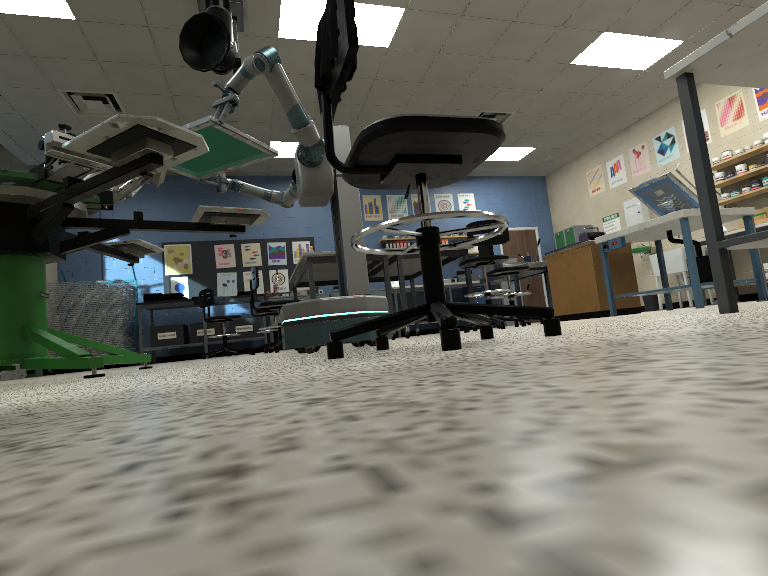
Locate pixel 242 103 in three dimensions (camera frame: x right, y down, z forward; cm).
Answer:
(-185.3, -241.6, 584.8)

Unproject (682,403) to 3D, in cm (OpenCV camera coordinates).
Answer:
(13.4, 5.2, 20.0)

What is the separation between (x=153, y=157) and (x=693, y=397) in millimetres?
1994

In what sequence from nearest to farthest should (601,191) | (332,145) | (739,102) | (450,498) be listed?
(450,498) < (332,145) < (739,102) < (601,191)

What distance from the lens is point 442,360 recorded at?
660 millimetres

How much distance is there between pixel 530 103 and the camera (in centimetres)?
666.7

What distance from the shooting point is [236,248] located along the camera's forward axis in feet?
26.277

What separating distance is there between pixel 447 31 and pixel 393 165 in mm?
4428

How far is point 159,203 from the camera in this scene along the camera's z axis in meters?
7.776

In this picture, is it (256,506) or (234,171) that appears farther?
(234,171)

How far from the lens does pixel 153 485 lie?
0.158 meters

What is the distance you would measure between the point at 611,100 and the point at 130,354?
7.277 meters

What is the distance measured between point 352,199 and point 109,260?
21.959 ft

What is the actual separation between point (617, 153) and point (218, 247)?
7402mm

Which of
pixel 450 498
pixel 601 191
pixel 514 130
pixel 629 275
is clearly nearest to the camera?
pixel 450 498

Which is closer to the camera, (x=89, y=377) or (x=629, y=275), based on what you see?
(x=89, y=377)

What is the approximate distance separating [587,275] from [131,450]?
5732mm

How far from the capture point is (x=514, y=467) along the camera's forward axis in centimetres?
13.6

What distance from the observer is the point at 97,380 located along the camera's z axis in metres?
1.490

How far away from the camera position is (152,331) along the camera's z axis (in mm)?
6685

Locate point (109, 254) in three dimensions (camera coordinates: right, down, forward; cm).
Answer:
(-195.8, -23.9, 318.5)

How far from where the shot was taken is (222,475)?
0.162 m

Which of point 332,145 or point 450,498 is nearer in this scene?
point 450,498
